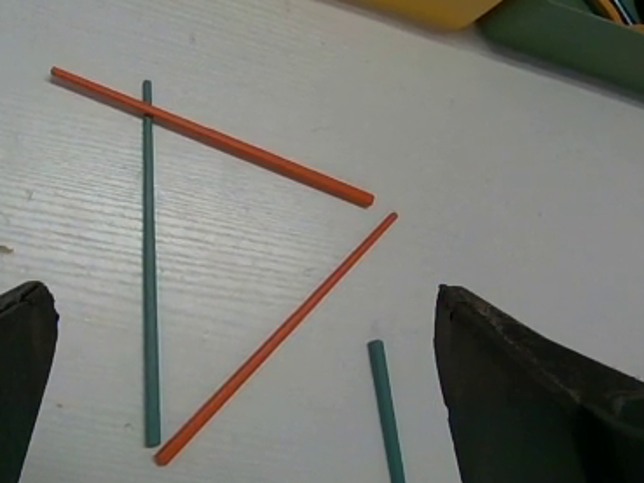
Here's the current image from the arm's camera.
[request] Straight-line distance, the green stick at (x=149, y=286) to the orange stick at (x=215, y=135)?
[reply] The actual distance between the green stick at (x=149, y=286) and the orange stick at (x=215, y=135) is close to 8.9 centimetres.
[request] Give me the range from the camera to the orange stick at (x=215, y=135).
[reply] The orange stick at (x=215, y=135) has a depth from the camera of 36.7 centimetres.
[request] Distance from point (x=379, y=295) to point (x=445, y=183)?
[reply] The distance from point (x=445, y=183) to point (x=379, y=295) is 8.4 centimetres.
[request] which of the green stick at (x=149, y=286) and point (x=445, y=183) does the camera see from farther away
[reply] Ranking the green stick at (x=149, y=286) and point (x=445, y=183) by depth, the farther comes out as point (x=445, y=183).
